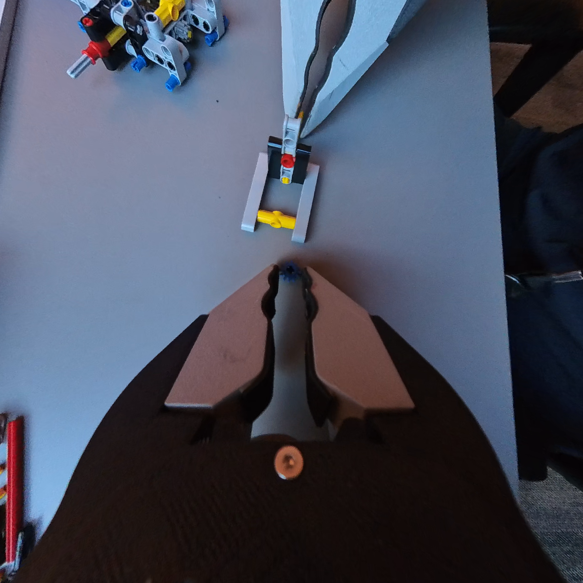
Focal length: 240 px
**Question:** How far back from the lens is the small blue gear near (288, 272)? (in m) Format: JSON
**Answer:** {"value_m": 0.153}

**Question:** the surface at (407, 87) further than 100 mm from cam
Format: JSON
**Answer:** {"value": true}

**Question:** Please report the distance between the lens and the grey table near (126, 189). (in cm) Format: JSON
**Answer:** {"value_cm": 15.4}

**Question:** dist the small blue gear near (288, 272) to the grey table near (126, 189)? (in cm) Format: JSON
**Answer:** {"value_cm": 11.5}

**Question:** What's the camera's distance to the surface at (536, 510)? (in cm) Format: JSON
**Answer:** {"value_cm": 82.1}

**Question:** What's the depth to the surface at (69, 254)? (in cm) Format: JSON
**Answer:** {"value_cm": 14.5}

